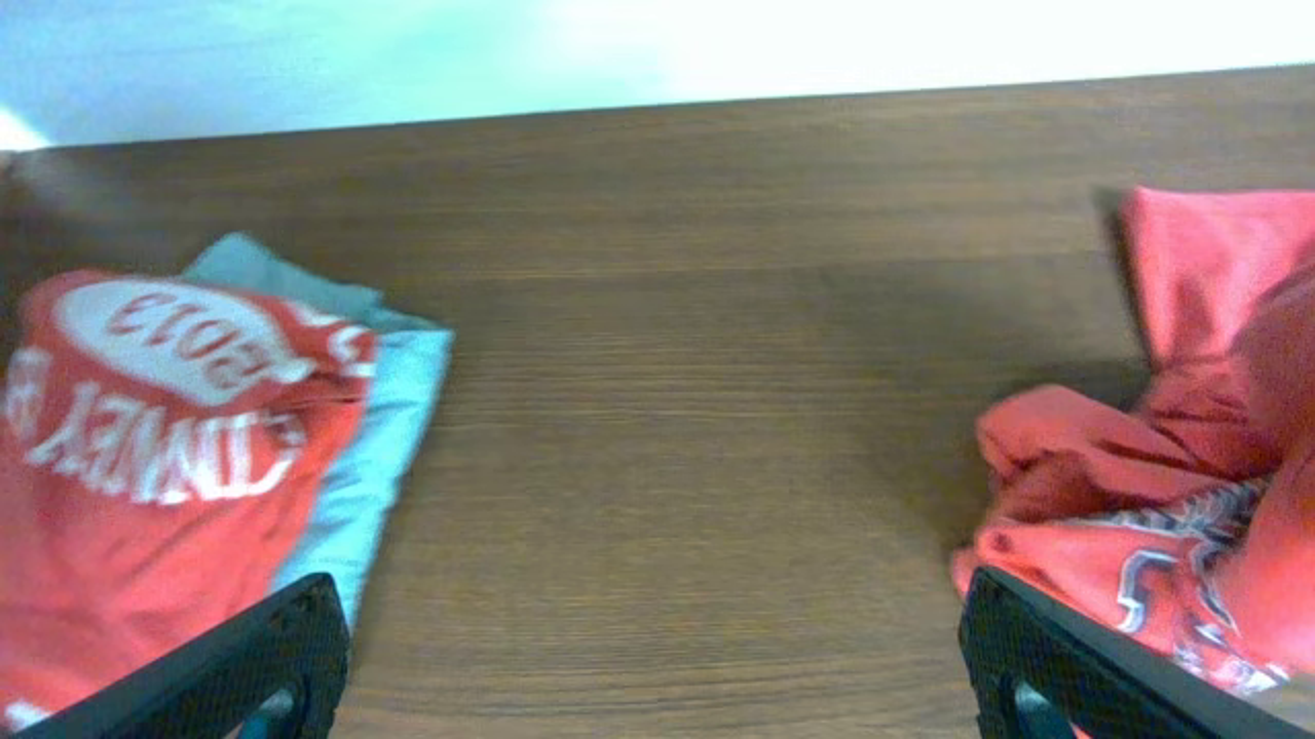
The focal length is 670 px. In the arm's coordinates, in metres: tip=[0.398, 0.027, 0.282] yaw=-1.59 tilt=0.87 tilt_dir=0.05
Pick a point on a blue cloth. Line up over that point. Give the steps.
Blue cloth: at (335, 551)
Where the gripper would land: (702, 645)
Gap right in the picture ≈ -0.195 m
Gap up in the picture ≈ 0.045 m
Picture right, in the arm's axes = (cos(yaw), sin(yaw)) = (cos(-1.59), sin(-1.59)) = (-0.019, -1.000)
Picture up, in the arm's axes = (-sin(yaw), cos(yaw)) = (1.000, -0.019)
Move = gap right * picture right + gap up * picture up = -0.195 * (-0.019, -1.000) + 0.045 * (1.000, -0.019) = (0.049, 0.194) m
New position = tip + move = (0.398, 0.027) + (0.049, 0.194) = (0.447, 0.221) m
Length of the move = sqrt(0.049^2 + 0.194^2) = 0.200 m
Lined up already (within 0.02 m)? 0.200 >= 0.02, so no
